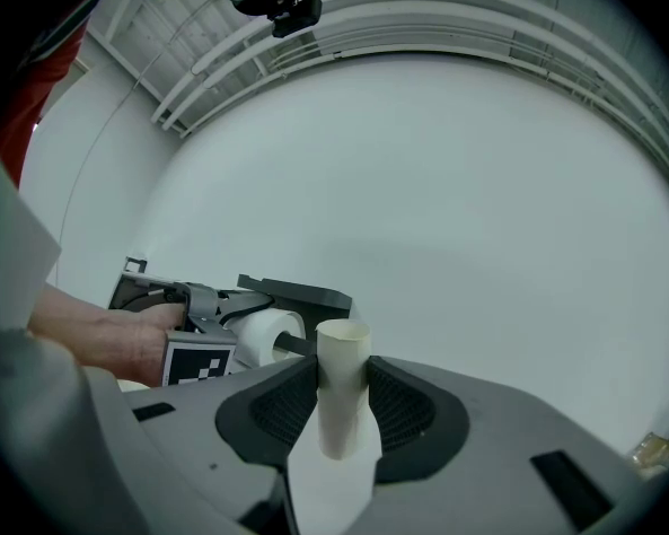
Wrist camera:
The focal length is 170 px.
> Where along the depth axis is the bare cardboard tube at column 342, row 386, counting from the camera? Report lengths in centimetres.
9.6 centimeters.
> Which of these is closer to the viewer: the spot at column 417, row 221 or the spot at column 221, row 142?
The spot at column 417, row 221.
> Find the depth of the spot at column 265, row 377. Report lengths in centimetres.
7.0 centimeters.
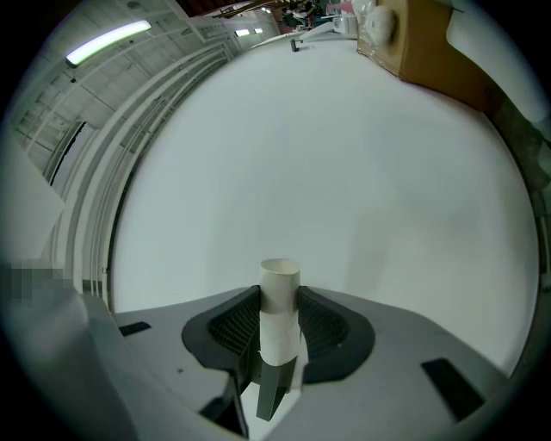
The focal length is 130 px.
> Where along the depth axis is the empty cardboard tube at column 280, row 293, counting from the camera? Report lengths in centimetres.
9.8 centimeters.
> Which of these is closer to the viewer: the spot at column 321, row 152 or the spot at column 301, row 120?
The spot at column 321, row 152.
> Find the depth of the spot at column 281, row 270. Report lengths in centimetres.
10.6 centimeters.
